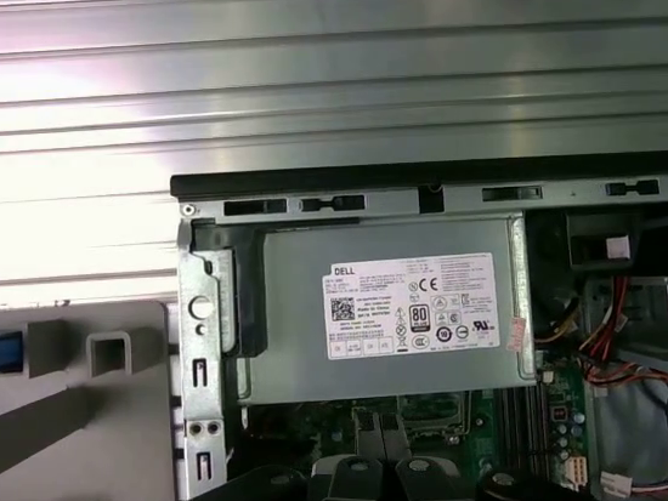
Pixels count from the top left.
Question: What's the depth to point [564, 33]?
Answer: 38.4 cm

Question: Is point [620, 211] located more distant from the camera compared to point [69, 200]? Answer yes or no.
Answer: no

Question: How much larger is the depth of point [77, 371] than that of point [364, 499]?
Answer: 26.9 cm

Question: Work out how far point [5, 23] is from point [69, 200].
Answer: 15.4 cm

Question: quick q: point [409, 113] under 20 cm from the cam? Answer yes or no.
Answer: no

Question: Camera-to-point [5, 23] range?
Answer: 38.9 cm

